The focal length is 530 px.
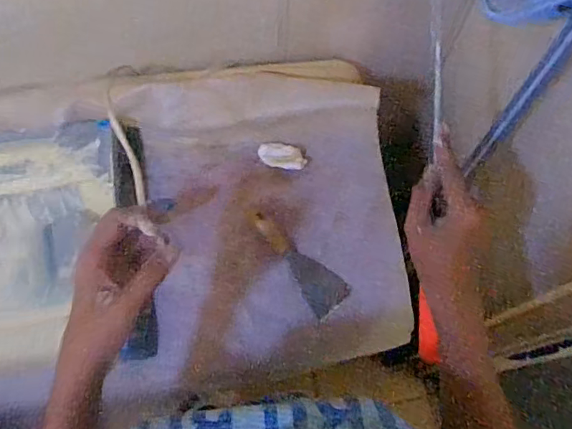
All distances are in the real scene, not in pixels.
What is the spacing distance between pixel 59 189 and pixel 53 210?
2.7 centimetres

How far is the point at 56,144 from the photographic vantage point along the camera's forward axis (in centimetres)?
67.1

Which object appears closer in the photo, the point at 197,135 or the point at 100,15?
the point at 100,15

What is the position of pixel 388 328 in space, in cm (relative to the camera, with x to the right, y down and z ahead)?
(12.9, 14.4, 66.4)

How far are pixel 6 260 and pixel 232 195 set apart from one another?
11.27 inches

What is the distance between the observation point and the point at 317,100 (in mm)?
679

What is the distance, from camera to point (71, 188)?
661 mm

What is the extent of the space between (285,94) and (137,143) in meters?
0.20

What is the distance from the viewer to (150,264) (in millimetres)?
404

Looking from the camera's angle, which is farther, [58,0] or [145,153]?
[145,153]

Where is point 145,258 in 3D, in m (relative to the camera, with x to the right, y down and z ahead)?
(-0.107, 0.034, 0.403)

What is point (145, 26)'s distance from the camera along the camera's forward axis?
25.71 inches

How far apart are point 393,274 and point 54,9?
0.52 meters

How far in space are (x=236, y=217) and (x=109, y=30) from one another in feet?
0.91

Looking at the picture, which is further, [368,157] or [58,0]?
[368,157]

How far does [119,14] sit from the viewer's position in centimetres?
63.2

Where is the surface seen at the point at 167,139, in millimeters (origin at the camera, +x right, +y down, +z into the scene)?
(-156, -98, 692)

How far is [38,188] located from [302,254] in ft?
1.12

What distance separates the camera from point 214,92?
27.25 inches

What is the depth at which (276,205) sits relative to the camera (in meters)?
0.68

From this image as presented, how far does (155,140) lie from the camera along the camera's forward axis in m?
0.69
